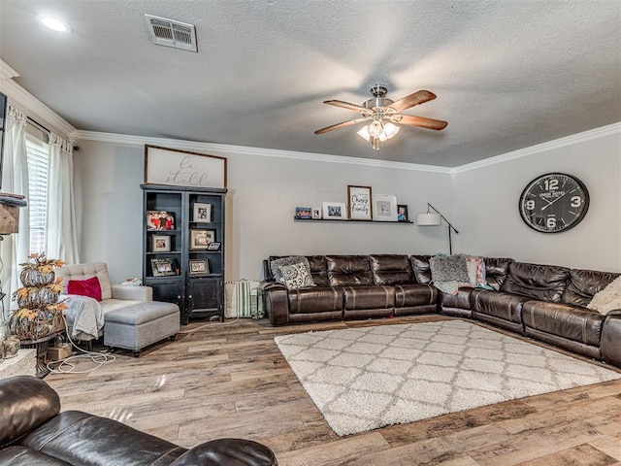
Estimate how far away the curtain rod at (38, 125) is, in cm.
328.1
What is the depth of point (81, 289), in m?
3.373
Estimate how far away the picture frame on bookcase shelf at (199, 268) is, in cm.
445.7
